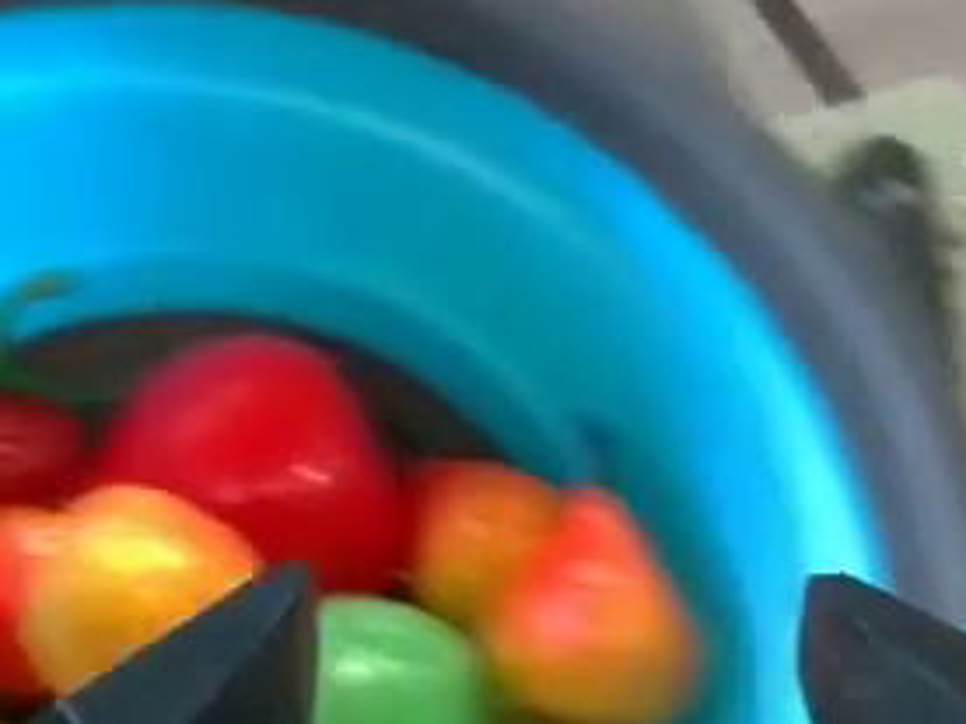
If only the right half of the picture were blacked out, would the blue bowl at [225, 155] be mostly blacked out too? no
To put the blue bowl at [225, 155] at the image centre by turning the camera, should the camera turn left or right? left
